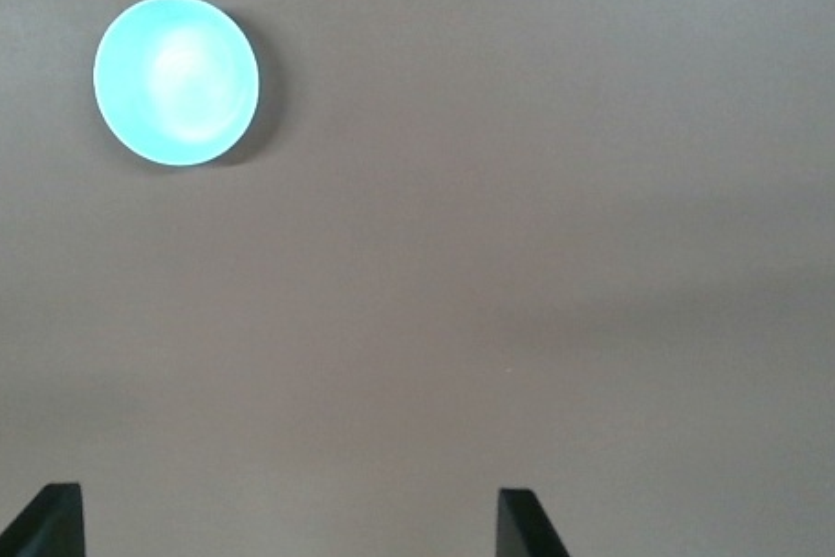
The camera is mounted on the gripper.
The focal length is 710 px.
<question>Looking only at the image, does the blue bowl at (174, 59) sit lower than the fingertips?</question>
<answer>no</answer>
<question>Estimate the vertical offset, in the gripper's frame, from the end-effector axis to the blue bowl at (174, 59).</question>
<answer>0.158 m up</answer>
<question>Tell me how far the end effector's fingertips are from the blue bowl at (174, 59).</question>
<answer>0.443 m</answer>
